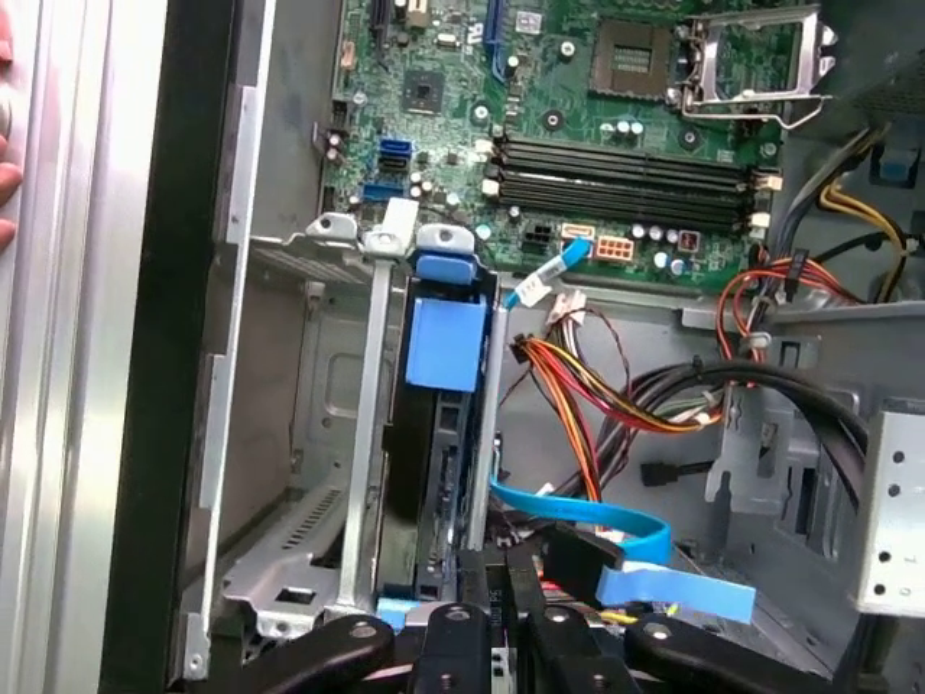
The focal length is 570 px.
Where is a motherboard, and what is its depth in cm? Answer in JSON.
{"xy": [535, 126], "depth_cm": 31.3}
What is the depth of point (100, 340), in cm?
33.2
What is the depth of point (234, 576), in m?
0.191
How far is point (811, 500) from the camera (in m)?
0.318
